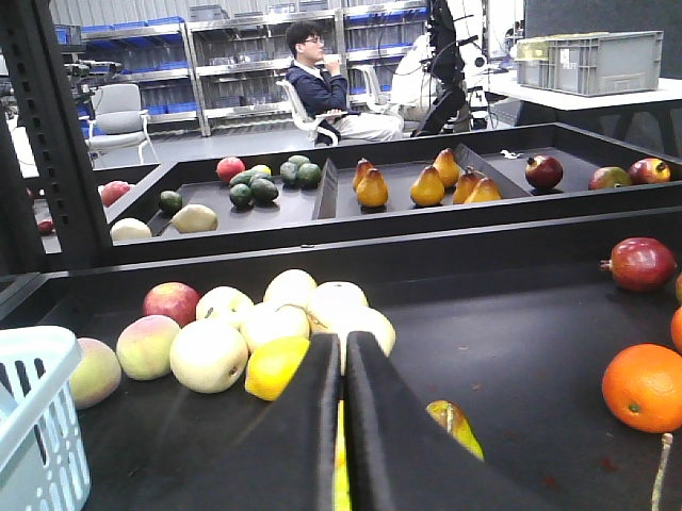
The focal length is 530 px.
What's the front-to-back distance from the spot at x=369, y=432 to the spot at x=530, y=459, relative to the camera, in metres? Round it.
0.39m
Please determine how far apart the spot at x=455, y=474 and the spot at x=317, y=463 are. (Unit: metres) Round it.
0.02m
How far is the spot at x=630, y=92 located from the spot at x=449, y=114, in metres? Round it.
0.76m
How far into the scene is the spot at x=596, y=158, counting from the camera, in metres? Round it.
1.35m
